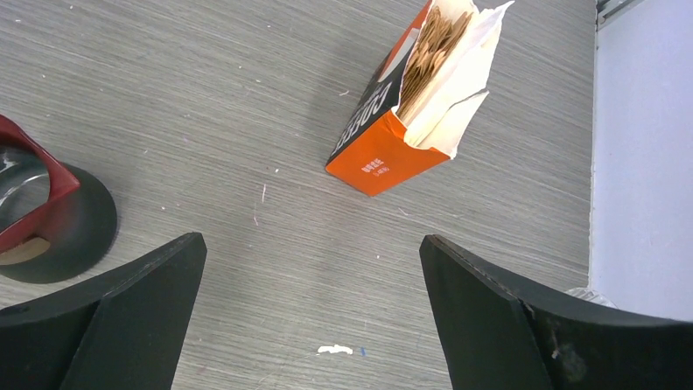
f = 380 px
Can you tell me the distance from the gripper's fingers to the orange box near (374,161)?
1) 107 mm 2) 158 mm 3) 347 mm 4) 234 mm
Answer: 2
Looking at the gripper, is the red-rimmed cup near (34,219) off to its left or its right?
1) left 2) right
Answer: 1
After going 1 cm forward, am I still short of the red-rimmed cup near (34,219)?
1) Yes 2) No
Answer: 1
